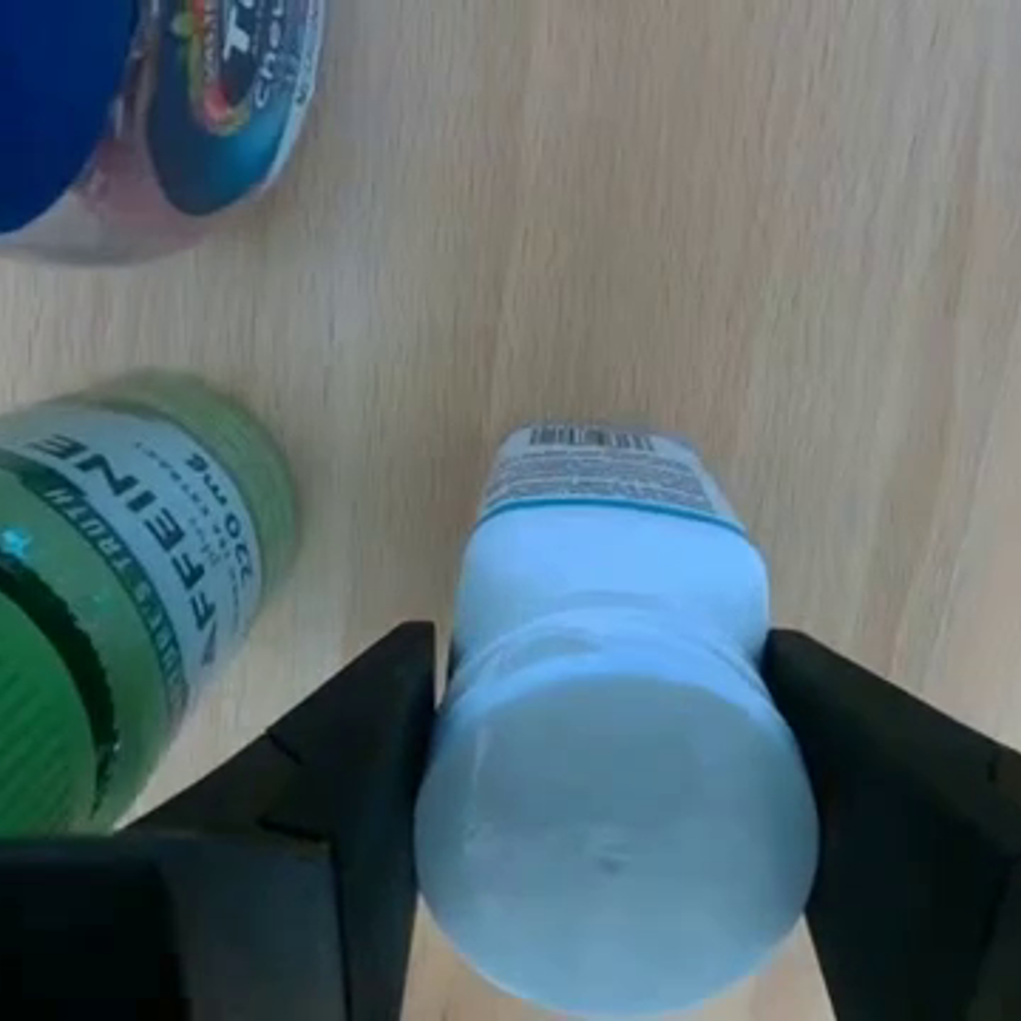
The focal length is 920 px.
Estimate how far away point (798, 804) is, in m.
0.087
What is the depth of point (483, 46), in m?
0.145
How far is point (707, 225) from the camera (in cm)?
15.4
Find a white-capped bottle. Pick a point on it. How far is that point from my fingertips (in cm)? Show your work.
Where the fingertips would meet: at (614, 679), depth ≈ 11.0 cm
White-capped bottle: at (614, 812), depth ≈ 8.7 cm
Forward = object depth − fingertip depth = 8.7 − 11.0 = -2.3 cm
Right of the fingertips ≈ -0.2 cm
Down from the fingertips ≈ 0.9 cm
Distance = √(forward² + right² + down²) = √((-2.3)² + (-0.2)² + 0.9²) = 2.5 cm
